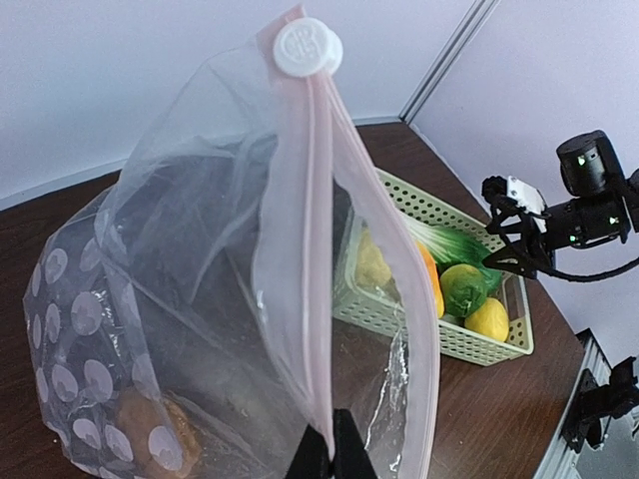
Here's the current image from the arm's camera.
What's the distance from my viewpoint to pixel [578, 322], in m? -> Roughly 0.645 metres.
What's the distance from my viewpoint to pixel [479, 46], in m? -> Roughly 0.612 metres.
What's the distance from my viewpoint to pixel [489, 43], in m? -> Roughly 0.593 metres.
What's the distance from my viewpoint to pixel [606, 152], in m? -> Roughly 0.273 metres.
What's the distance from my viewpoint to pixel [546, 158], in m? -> Roughly 0.593 metres.
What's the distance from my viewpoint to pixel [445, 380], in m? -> Roughly 0.410 metres.
